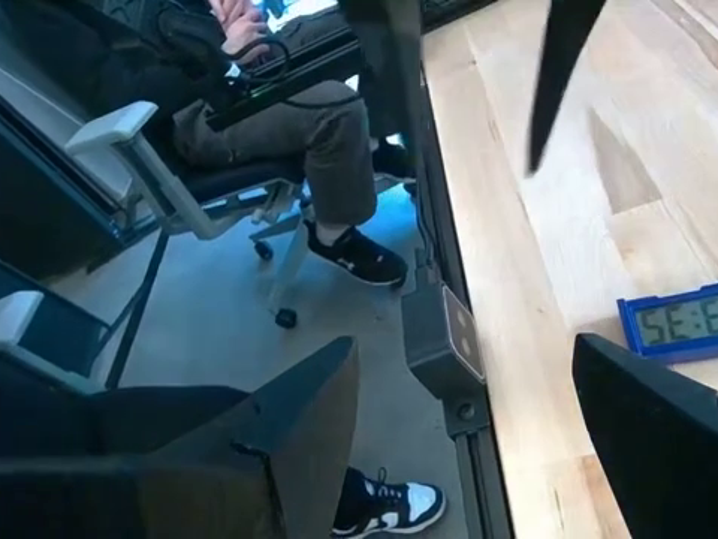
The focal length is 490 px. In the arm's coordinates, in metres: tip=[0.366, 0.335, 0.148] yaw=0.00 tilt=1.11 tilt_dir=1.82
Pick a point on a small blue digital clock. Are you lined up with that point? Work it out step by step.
Small blue digital clock: at (700, 324)
Going straight down, the gripper lands at: (608, 509)
Error right in the picture: about 0.063 m
Error up in the picture: about 0.074 m
Picture right, in the arm's axes = (cos(yaw), sin(yaw)) = (cos(0.00), sin(0.00)) = (1.000, 0.000)
Picture up, in the arm's axes = (-sin(yaw), cos(yaw)) = (0.000, 1.000)
Move = error right * picture right + error up * picture up = 0.063 * (1.000, 0.000) + 0.074 * (0.000, 1.000) = (0.063, 0.074) m
Target = tip + move = (0.366, 0.335) + (0.063, 0.074) = (0.429, 0.409) m
Length of the move = sqrt(0.063^2 + 0.074^2) = 0.097 m
Lined up (within 0.02 m)? 0.097 >= 0.02, so no
